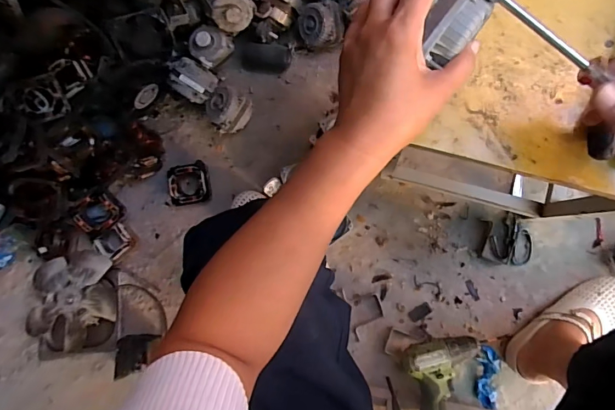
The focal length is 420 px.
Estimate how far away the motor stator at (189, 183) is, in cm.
88.5
